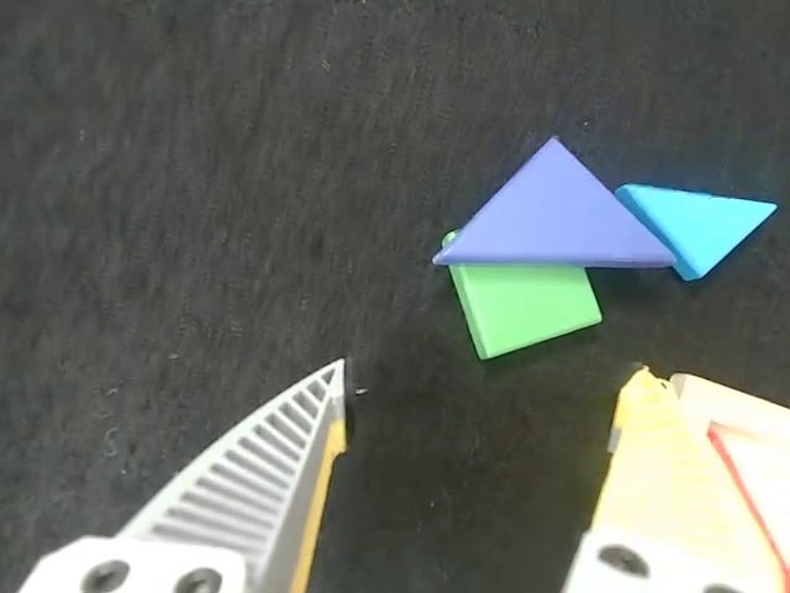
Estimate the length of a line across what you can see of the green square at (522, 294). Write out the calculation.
True size: about 3.5 cm
Endpoints: (464, 314), (586, 274)
Size in the image = sqrt((586 - 464)^2 + (314 - 274)^2) = 128 px
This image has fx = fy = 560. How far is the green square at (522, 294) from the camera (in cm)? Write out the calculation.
Depth = focal length * true size / size in the image = 560 * 3.5 / 128 = 15.3 cm
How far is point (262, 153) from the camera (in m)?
0.159
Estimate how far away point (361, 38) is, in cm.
16.7
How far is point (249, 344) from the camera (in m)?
0.151
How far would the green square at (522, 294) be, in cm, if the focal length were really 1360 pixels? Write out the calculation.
Depth = focal length * true size / size in the image = 1360 * 3.5 / 128 = 37.2 cm
